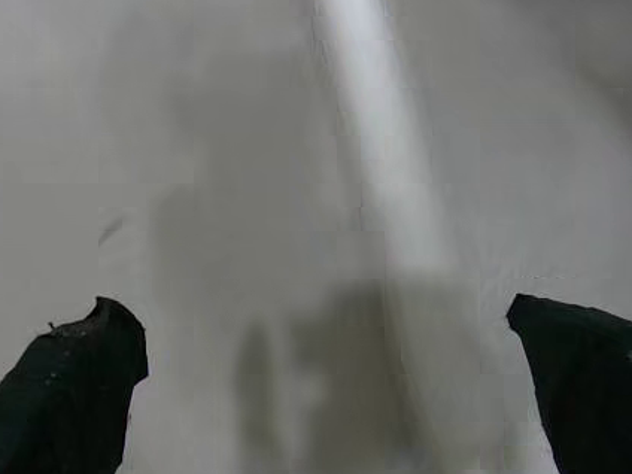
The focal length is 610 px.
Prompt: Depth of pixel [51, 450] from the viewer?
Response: Pixel [51, 450] sits about 6.7 centimetres away.

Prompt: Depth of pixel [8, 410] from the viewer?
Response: Pixel [8, 410] sits about 6.6 centimetres away.

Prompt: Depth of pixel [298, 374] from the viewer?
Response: Pixel [298, 374] sits about 18.9 centimetres away.

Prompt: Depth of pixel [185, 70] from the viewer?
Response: Pixel [185, 70] sits about 25.3 centimetres away.

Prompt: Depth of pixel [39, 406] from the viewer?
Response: Pixel [39, 406] sits about 6.6 centimetres away.

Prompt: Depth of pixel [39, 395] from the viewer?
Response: Pixel [39, 395] sits about 6.8 centimetres away.

